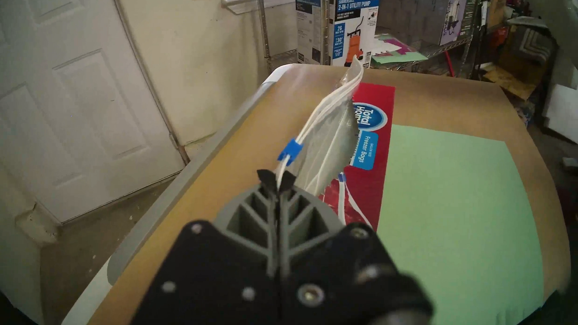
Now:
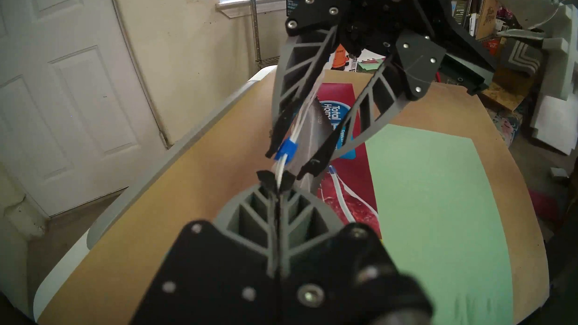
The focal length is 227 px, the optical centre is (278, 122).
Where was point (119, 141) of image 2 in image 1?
[129, 144]
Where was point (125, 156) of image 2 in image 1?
[136, 158]
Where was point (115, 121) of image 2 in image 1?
[124, 124]
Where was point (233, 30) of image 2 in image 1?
[240, 27]
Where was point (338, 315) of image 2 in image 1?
on the gripper
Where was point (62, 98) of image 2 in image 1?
[68, 103]
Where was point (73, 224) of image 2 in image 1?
[86, 229]
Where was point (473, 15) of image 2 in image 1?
[485, 3]
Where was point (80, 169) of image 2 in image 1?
[90, 174]
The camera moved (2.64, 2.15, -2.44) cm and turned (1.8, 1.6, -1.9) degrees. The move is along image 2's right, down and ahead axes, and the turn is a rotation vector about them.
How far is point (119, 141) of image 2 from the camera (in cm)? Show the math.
Match in image 1: (129, 144)
Lens distortion: too large to triangulate
Depth ≈ 107.3 cm
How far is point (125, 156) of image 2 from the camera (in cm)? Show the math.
Match in image 1: (136, 158)
Lens distortion: too large to triangulate
Depth ≈ 112.6 cm
